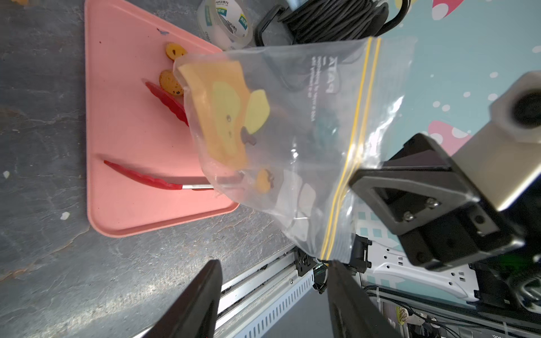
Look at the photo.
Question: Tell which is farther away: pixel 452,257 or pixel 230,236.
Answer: pixel 230,236

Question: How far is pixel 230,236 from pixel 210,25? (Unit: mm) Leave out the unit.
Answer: 376

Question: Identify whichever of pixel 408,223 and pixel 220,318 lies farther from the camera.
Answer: pixel 220,318

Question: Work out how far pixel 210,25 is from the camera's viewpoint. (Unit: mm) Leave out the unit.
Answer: 355

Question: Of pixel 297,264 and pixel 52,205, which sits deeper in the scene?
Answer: pixel 297,264

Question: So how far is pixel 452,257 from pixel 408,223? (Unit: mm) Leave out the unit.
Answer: 37

